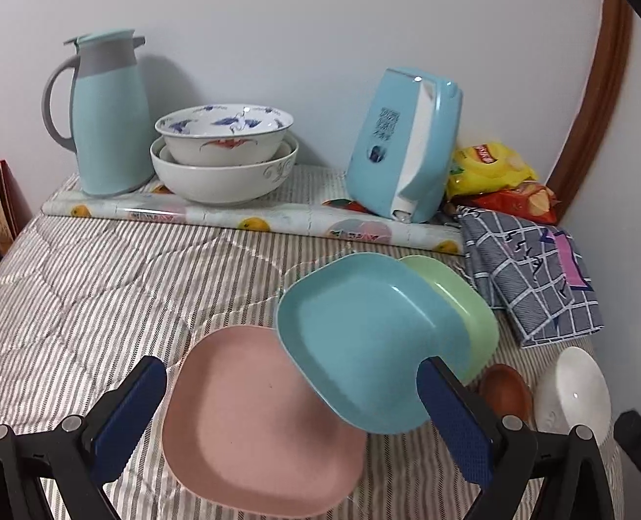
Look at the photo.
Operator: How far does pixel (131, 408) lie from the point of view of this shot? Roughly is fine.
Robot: 70 mm
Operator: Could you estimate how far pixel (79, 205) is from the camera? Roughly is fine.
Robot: 308 mm
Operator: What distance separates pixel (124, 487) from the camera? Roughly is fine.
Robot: 139 mm
